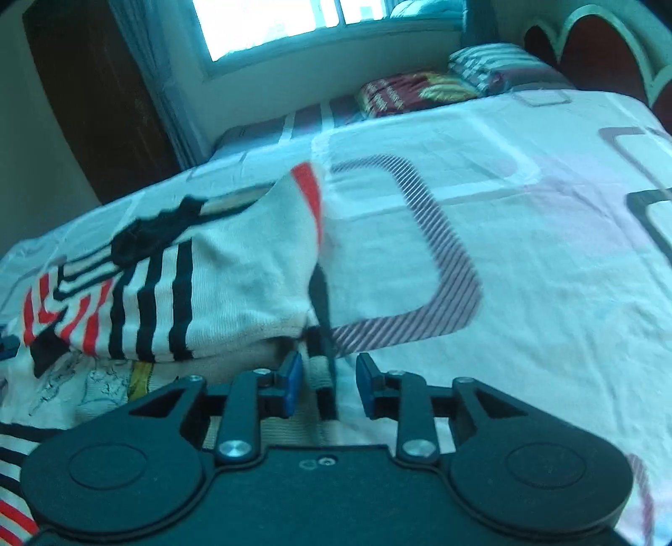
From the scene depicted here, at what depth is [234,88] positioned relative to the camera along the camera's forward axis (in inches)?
61.55

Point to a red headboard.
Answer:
[597,51]

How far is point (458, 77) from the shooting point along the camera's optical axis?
127.1 centimetres

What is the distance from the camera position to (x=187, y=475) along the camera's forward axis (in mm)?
46

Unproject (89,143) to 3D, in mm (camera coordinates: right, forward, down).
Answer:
(-1783, 1628, -1054)

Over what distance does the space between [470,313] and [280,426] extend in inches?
5.16

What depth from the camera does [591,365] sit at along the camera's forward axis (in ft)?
0.432

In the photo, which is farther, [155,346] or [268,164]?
[268,164]

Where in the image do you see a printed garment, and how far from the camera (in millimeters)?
(84,382), 198 millimeters

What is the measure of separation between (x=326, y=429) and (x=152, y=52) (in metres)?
2.013

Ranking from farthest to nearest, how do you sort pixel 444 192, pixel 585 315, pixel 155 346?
pixel 444 192, pixel 155 346, pixel 585 315

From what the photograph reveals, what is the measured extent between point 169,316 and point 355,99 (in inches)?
68.71

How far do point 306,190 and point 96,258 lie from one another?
1.083 ft

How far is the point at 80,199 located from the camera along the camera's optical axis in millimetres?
1820

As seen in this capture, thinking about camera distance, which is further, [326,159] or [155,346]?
[326,159]

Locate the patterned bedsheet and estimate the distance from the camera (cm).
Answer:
(525, 252), 20.4 cm

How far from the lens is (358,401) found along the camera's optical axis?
6.32 inches

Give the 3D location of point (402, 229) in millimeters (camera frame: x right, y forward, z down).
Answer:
(59, 252, -47)

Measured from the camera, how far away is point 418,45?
4.664 feet

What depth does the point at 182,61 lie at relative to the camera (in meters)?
1.372
